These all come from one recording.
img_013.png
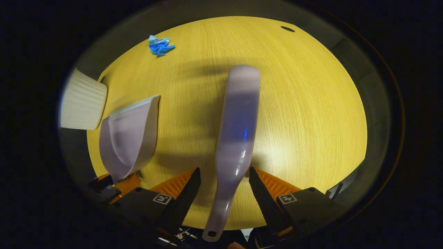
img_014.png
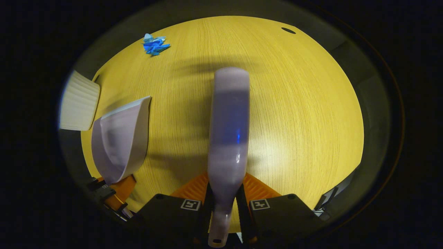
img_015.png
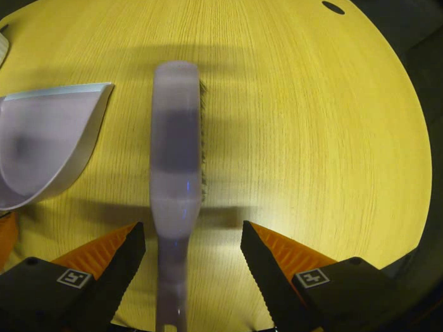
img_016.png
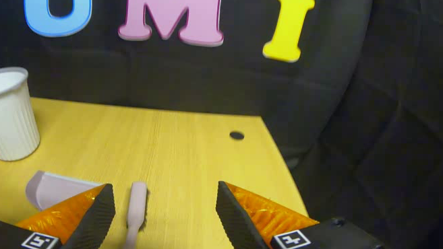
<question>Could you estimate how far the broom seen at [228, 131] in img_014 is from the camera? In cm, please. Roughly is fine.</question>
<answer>~10 centimetres</answer>
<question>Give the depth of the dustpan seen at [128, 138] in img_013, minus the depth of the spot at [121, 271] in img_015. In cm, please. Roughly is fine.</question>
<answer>8 centimetres</answer>
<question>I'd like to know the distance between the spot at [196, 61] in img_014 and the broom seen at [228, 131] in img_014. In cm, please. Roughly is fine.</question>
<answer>~16 centimetres</answer>
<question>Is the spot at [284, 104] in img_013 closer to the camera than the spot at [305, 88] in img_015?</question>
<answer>Yes</answer>
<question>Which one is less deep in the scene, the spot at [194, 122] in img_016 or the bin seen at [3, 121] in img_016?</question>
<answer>The bin seen at [3, 121] in img_016</answer>
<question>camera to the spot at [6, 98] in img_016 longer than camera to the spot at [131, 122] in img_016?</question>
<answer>No</answer>
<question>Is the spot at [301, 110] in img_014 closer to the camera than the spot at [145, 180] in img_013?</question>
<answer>Yes</answer>
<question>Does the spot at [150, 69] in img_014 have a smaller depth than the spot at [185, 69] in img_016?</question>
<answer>Yes</answer>
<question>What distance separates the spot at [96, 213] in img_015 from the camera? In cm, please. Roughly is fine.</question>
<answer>~16 centimetres</answer>
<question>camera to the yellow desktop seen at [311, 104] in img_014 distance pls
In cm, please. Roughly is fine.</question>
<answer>~14 centimetres</answer>
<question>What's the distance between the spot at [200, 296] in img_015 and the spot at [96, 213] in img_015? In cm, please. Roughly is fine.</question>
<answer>~14 centimetres</answer>
